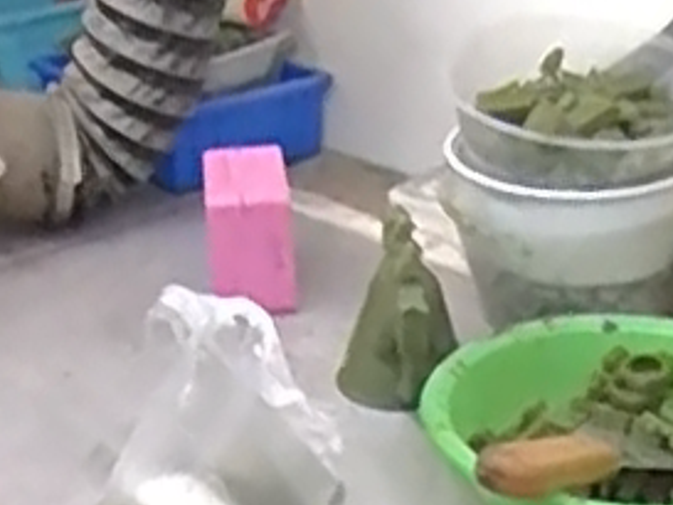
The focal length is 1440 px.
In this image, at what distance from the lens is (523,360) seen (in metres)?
0.813

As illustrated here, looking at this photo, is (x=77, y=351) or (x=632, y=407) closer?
(x=632, y=407)

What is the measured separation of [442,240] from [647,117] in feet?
0.698

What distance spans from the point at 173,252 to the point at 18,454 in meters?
0.318

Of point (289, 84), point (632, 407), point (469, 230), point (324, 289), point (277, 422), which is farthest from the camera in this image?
point (289, 84)

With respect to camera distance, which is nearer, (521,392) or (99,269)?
(521,392)

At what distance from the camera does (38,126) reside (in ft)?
3.615

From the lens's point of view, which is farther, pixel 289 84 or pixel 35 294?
pixel 289 84

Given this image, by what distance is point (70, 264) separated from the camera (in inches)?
43.23

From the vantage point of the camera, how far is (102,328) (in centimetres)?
101.4

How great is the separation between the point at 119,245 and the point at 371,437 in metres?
0.357

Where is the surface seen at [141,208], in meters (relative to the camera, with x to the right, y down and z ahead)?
(-0.161, -0.037, 1.185)

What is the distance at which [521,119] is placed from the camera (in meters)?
0.904

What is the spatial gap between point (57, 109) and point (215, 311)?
45.5cm

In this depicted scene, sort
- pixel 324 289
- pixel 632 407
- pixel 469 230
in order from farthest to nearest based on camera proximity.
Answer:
pixel 324 289 > pixel 469 230 > pixel 632 407

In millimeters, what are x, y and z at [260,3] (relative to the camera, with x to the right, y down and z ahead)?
(-68, -220, 1279)

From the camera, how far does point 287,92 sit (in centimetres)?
123.9

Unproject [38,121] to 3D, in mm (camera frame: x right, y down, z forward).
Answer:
(-231, -101, 1103)

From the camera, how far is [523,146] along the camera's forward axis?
34.09 inches

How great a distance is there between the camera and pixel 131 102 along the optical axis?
108.6 centimetres

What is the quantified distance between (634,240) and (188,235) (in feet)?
1.295

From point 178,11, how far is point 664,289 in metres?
0.401

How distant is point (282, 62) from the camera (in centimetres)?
128.0
